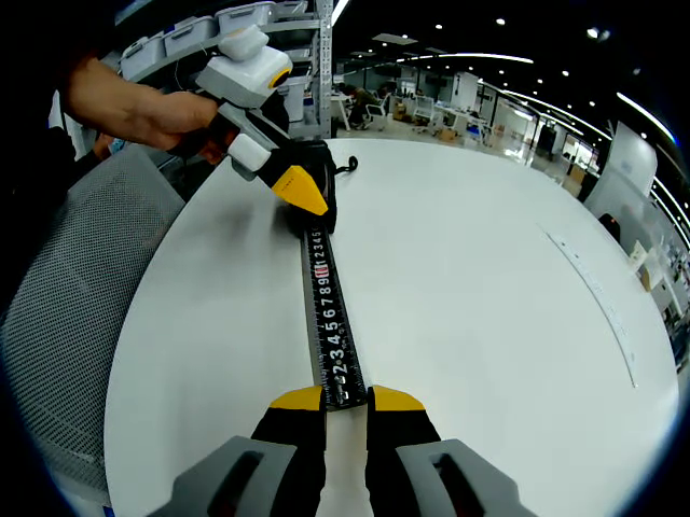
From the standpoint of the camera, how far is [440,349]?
0.145m

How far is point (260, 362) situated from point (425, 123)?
14.591ft

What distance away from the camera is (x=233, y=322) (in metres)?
0.151

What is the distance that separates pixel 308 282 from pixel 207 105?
18.4 centimetres

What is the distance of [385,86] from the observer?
11.927 feet

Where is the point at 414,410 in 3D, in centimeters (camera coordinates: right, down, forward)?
(2.7, 5.6, 8.0)

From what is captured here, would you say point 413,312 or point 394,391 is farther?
point 413,312

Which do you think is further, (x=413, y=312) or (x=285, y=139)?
(x=285, y=139)

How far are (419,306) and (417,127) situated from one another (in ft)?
14.340

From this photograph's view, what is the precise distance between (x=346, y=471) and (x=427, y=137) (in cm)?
414.0

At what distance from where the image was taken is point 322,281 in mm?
164

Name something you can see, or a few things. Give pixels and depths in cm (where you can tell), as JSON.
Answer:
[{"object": "case", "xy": [320, 172], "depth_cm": 19.1}, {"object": "blade", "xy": [326, 312], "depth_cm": 14.5}, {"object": "grey mesh chair", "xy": [76, 323]}]

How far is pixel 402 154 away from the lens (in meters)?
0.427

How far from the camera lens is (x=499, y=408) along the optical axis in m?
0.111

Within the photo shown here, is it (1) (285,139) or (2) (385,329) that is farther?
(1) (285,139)

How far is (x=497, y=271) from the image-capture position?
200 mm

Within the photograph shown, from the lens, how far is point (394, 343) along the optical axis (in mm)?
148

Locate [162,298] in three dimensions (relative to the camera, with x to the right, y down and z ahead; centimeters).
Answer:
(-17.3, 2.2, 15.9)
